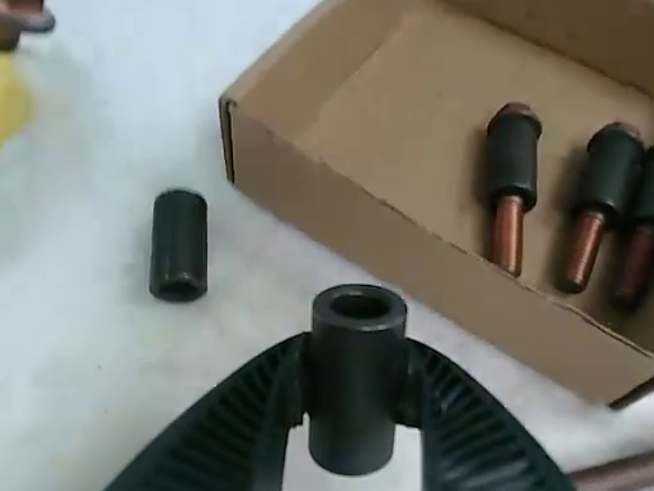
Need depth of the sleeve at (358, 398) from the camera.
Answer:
approx. 11.6 cm
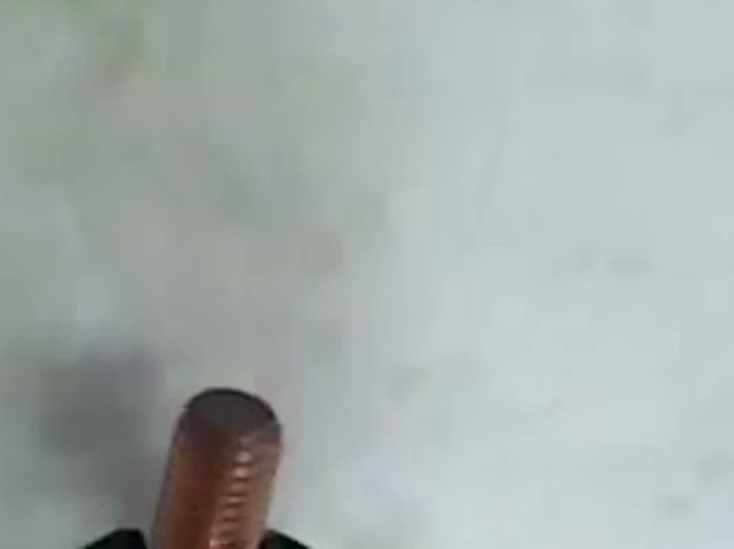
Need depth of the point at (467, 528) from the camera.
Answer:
approx. 13.3 cm
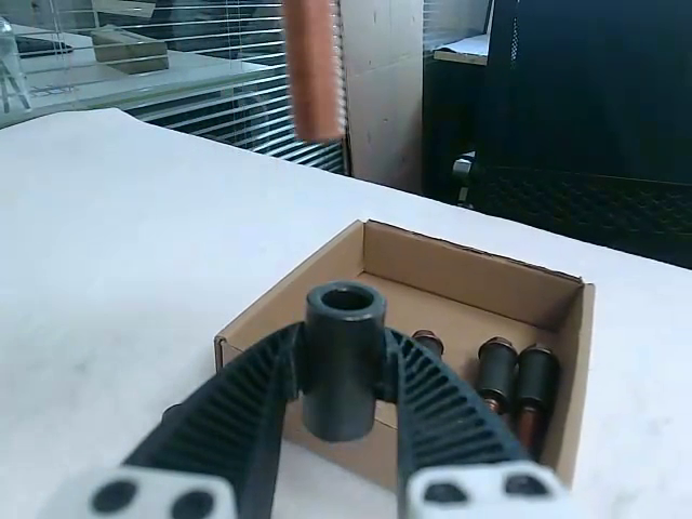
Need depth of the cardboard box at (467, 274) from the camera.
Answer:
approx. 31.4 cm
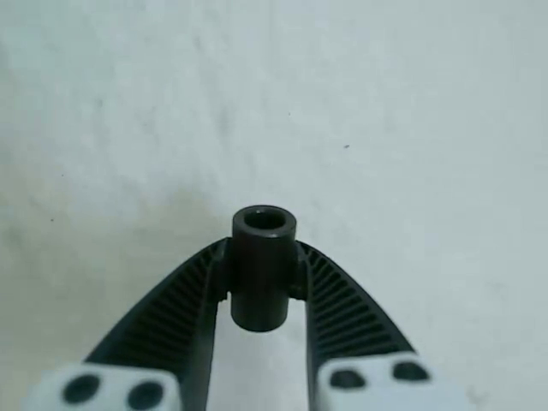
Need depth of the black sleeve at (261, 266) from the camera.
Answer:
approx. 11.6 cm
